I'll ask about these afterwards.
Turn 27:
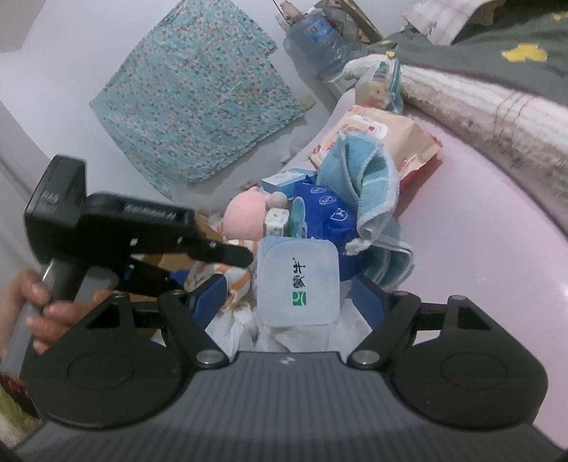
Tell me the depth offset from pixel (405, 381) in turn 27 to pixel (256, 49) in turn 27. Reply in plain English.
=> 1.40 m behind.
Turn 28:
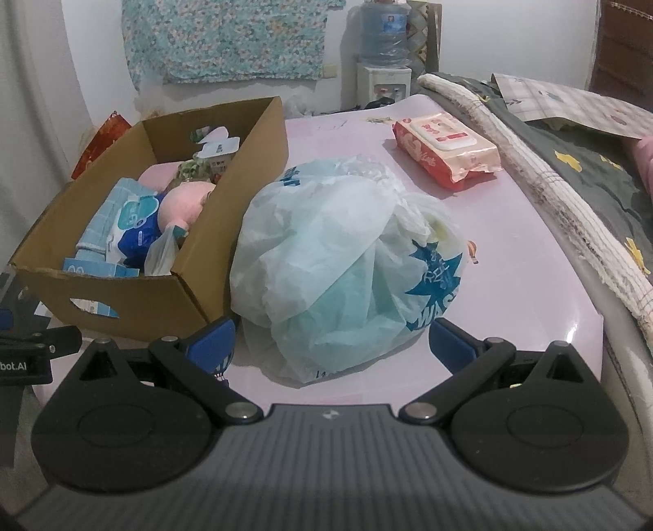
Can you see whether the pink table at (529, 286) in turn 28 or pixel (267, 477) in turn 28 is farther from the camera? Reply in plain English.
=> The pink table at (529, 286) in turn 28 sits farther back.
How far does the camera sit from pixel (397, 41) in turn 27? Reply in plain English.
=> I'd say 0.50 m.
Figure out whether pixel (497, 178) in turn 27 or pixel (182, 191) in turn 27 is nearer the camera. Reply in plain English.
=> Pixel (497, 178) in turn 27 is the nearer one.
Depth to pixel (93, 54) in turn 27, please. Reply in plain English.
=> The camera is 1.27 m from pixel (93, 54) in turn 27.
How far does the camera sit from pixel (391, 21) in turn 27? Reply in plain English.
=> Looks like 1.28 m.
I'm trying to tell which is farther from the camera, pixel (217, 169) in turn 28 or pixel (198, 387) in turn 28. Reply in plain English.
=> Pixel (217, 169) in turn 28, I'd say.
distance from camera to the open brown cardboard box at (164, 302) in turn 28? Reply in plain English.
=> About 0.20 m from the camera.
